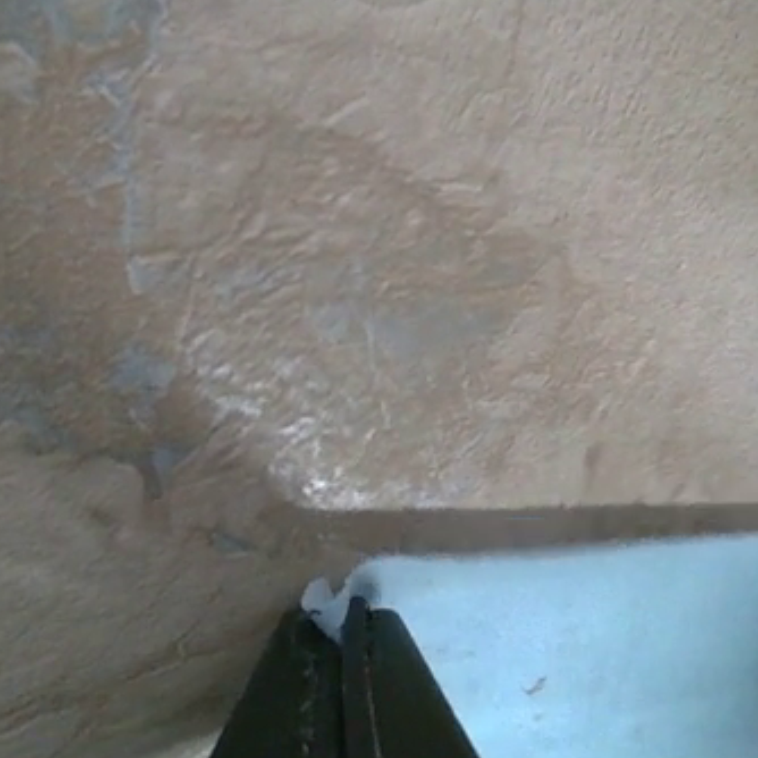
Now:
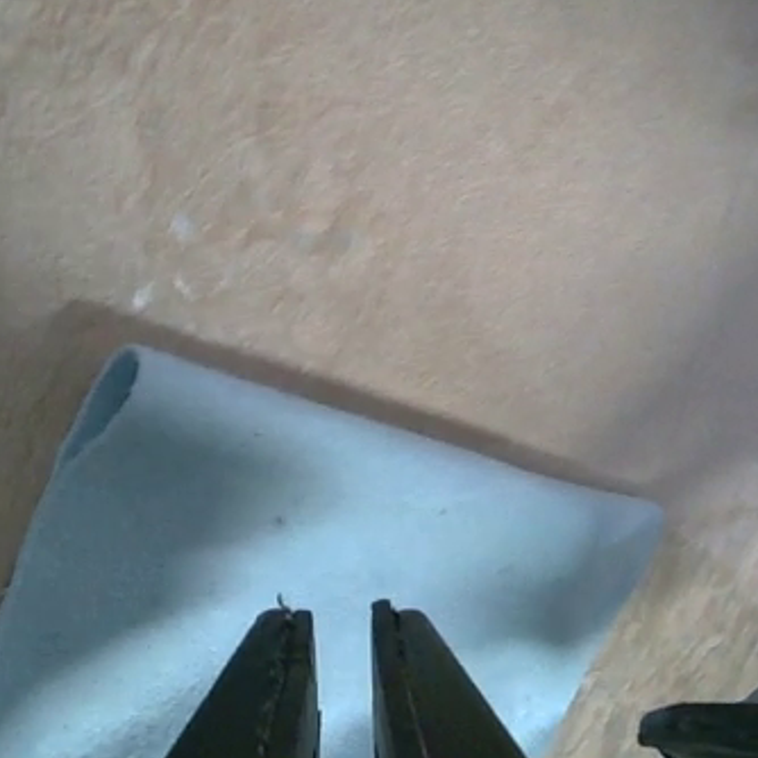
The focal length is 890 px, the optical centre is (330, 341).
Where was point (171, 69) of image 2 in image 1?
[614, 417]
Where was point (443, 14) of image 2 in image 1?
out of view
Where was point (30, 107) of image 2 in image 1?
[526, 442]
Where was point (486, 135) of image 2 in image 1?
out of view
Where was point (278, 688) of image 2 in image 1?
on the gripper
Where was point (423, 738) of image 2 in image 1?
on the gripper
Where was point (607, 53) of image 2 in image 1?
out of view
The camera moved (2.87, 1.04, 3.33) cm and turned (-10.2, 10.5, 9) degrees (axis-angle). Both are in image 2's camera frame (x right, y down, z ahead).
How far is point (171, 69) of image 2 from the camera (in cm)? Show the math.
Same point in image 1: (614, 417)
Lens distortion: small
Without the rotation = (614, 417) rotated by (10.2, -10.5, -9) degrees = (439, 227)
Shift in x = 439 - 171 = 268 px
Pixels from centre = 439 - 330 = 109 px
Depth = (focal length * move right - pixels from centre * move ahead) / shift = (890 * 2.87 - 109 * 3.33) / 268 = (2554.3 - 362.97) / 268 = 2191.33 / 268 = 8.2 cm
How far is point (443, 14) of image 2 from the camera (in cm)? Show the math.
Same point in image 1: out of view, so can't triangulate
Depth: about 10.2 cm
